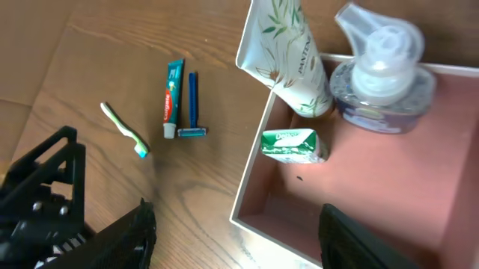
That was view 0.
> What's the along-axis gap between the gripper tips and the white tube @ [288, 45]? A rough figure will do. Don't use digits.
eleven centimetres
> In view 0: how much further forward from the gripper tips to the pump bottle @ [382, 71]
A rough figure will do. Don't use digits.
nine centimetres
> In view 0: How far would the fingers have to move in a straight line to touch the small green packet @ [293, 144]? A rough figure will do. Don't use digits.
fifteen centimetres
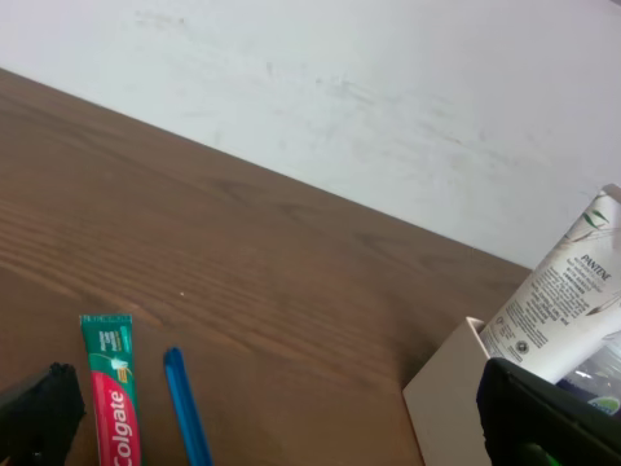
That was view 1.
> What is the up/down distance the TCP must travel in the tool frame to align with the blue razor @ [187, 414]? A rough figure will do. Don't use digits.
down: fourteen centimetres
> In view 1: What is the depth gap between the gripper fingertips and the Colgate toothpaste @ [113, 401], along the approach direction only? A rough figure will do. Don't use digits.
ten centimetres
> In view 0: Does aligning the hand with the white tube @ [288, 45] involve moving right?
yes
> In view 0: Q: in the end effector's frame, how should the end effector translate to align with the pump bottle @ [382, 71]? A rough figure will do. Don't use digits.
right: ten centimetres; up: four centimetres
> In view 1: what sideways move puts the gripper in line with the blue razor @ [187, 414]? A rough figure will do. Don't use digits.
left: five centimetres
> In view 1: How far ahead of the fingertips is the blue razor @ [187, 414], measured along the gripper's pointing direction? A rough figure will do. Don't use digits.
eleven centimetres
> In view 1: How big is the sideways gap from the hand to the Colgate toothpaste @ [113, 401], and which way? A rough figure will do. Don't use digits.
left: nine centimetres
